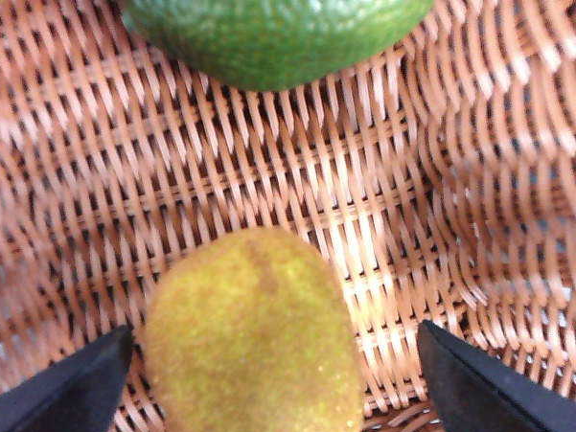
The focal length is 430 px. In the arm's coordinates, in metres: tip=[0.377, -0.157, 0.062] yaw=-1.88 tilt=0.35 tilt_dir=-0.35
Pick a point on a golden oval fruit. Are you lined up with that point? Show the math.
Golden oval fruit: at (255, 346)
Where the gripper would land: (280, 335)
Error right in the image ≈ -0.006 m
Error up in the image ≈ 0.003 m
Image right, in the arm's axes = (cos(yaw), sin(yaw)) = (cos(-1.88), sin(-1.88)) = (-0.304, -0.953)
Image up, in the arm's axes = (-sin(yaw), cos(yaw)) = (0.953, -0.304)
Move = error right · image right + error up · image up = -0.006 · (-0.304, -0.953) + 0.003 · (0.953, -0.304) = (0.005, 0.005) m
New position = tip + move = (0.377, -0.157) + (0.005, 0.005) = (0.382, -0.152) m
Length of the move = √(0.005² + 0.005²) = 0.007 m
Lined up (within 0.02 m)? 0.007 < 0.02, so yes
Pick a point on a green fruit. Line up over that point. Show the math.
Green fruit: at (274, 33)
Where the gripper would land: (280, 335)
Error right in the image ≈ -0.001 m
Error up in the image ≈ 0.076 m
Image right, in the arm's axes = (cos(yaw), sin(yaw)) = (cos(-1.88), sin(-1.88)) = (-0.304, -0.953)
Image up, in the arm's axes = (-sin(yaw), cos(yaw)) = (0.953, -0.304)
Move = error right · image right + error up · image up = -0.001 · (-0.304, -0.953) + 0.076 · (0.953, -0.304) = (0.073, -0.022) m
New position = tip + move = (0.377, -0.157) + (0.073, -0.022) = (0.450, -0.179) m
Length of the move = √(0.073² + (-0.022)²) = 0.076 m
Lined up before the move (within 0.02 m)? 0.076 ≥ 0.02, so no
